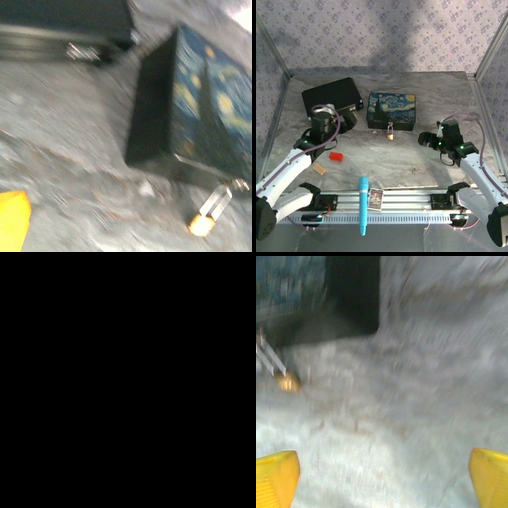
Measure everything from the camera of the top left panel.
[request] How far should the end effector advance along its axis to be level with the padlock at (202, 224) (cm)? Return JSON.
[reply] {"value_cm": 15.0}
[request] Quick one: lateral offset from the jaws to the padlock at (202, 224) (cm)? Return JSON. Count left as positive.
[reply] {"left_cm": -6.7}
